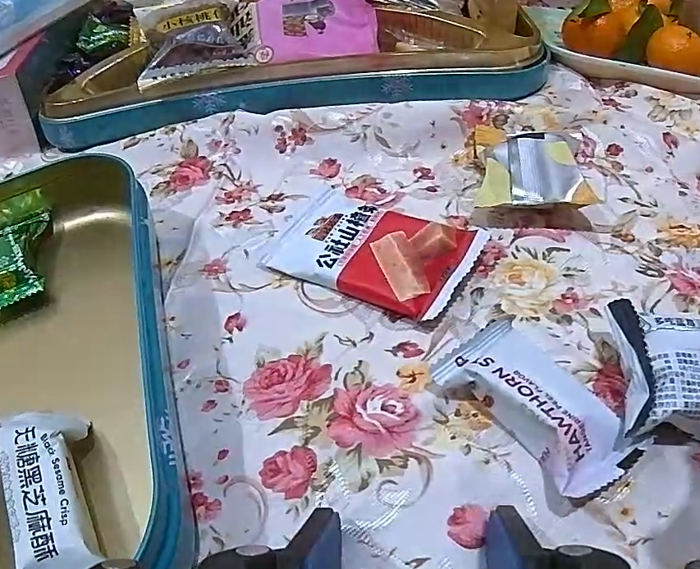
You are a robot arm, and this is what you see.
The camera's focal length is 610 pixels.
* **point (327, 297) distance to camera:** 22 centimetres.
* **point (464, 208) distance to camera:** 26 centimetres.
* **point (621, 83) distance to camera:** 33 centimetres.
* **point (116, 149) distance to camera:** 31 centimetres.
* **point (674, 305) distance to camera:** 21 centimetres.
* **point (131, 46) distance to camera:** 34 centimetres.
